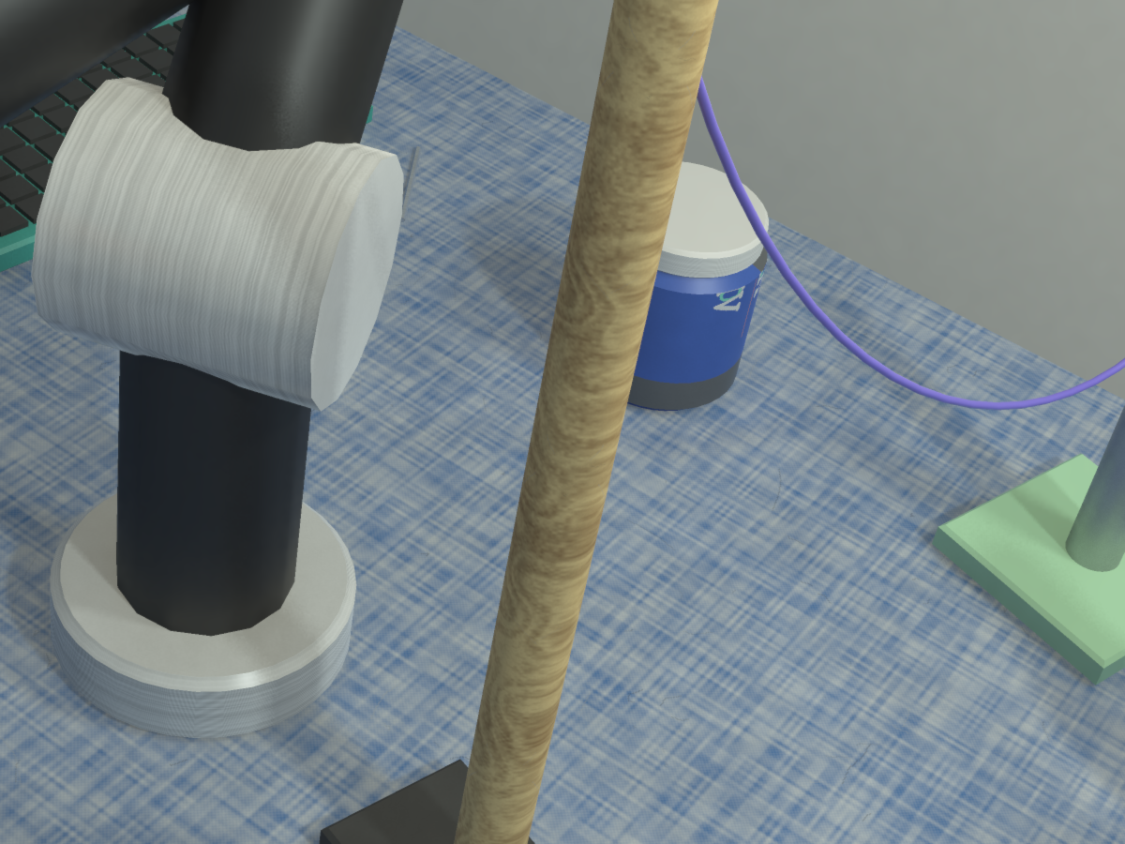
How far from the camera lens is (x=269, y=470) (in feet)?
2.509

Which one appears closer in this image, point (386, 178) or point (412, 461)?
point (386, 178)

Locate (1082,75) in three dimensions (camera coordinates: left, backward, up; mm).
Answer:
(-321, -1285, 214)

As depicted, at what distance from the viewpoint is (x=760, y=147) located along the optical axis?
4.769 ft

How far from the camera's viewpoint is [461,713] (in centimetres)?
84.6

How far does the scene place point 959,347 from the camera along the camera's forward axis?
1085 millimetres

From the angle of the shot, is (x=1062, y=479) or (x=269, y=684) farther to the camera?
(x=1062, y=479)

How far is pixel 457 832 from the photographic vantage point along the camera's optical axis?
735 millimetres

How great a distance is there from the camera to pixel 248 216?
26.88 inches

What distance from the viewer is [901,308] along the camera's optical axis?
110.4 cm

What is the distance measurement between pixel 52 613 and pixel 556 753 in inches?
8.16

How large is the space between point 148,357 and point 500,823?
20.3 centimetres

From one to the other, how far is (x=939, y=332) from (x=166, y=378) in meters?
0.496

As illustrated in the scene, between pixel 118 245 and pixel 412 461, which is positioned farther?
pixel 412 461

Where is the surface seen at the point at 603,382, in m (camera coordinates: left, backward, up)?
(-0.011, -0.587, 0.011)

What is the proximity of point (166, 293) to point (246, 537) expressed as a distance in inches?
4.94

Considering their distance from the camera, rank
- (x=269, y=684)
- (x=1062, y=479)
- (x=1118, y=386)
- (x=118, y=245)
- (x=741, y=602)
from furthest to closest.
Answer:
(x=1118, y=386)
(x=1062, y=479)
(x=741, y=602)
(x=269, y=684)
(x=118, y=245)

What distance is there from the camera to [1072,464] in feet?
3.289

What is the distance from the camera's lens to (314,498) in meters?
0.927

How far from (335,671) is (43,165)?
1.174ft

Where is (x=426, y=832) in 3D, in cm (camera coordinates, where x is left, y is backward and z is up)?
(5.1, -78.0, -15.4)

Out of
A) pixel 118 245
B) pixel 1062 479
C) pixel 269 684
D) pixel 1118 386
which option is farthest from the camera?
pixel 1118 386

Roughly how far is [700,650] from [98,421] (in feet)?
0.955
